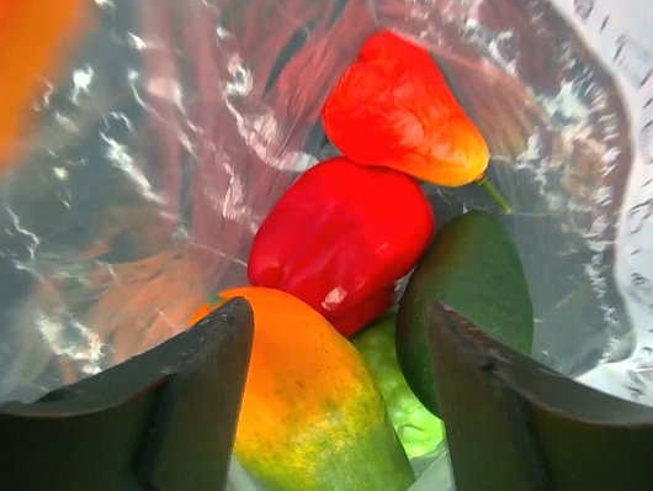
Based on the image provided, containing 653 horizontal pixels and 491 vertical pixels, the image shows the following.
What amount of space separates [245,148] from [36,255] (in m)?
0.140

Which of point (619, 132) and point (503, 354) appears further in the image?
point (619, 132)

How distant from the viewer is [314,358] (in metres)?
0.170

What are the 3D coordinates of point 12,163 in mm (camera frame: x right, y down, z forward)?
(-183, -48, 286)

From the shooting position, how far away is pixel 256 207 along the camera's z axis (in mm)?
289

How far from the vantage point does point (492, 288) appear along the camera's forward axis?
22.8 cm

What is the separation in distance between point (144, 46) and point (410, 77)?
0.531 feet

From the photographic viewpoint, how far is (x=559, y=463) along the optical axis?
6.3 centimetres

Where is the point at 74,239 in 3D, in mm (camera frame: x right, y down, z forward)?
(-149, -3, 289)

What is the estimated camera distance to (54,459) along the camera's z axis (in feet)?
0.173

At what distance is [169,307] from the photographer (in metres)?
0.293

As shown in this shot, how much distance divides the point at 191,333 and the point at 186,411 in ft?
0.071

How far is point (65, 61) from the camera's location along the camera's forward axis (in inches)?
11.13

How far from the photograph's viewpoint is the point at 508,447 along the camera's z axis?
8.2cm

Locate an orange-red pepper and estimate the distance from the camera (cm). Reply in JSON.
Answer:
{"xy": [401, 110], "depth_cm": 22.0}

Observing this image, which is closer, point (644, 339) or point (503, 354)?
point (503, 354)

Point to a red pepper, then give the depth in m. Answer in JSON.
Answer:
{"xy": [339, 238], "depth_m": 0.224}

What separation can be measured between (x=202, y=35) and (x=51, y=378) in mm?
224

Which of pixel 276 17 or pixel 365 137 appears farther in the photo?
pixel 276 17
